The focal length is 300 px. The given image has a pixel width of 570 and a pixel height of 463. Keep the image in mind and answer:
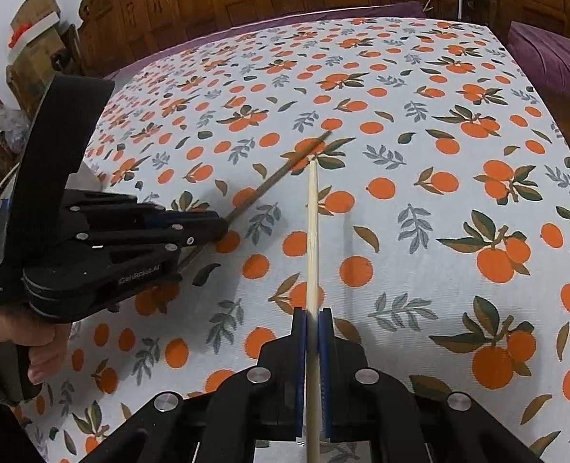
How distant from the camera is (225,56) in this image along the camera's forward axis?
1.610ft

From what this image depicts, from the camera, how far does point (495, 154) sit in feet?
0.65

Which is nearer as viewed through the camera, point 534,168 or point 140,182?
point 534,168

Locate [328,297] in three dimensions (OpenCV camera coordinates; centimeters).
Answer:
(2.6, 4.0, 17.4)

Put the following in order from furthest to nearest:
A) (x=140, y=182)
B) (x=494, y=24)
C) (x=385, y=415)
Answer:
(x=494, y=24) → (x=140, y=182) → (x=385, y=415)

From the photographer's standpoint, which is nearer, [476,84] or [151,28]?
[476,84]

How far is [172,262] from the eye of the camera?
0.15m

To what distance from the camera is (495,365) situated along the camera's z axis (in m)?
0.12

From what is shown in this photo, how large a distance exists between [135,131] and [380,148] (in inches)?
14.65

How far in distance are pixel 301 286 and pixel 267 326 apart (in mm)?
33

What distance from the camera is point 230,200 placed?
246mm

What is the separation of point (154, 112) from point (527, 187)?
1.653 ft

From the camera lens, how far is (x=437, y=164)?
0.21m

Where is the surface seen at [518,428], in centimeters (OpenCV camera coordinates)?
(12.3, 10.5, 9.4)

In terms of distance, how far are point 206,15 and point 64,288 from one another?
1.48 meters

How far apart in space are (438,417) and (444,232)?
0.14 meters

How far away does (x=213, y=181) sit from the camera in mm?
268

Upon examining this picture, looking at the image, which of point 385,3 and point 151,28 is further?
point 151,28

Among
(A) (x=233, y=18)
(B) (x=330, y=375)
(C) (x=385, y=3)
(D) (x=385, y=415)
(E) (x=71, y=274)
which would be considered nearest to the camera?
(D) (x=385, y=415)

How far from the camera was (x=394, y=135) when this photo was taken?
0.786ft

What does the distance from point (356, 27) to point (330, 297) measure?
500 millimetres

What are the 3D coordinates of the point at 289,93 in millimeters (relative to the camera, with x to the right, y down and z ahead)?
(2, -165, 327)

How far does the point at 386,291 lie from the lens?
0.543 feet
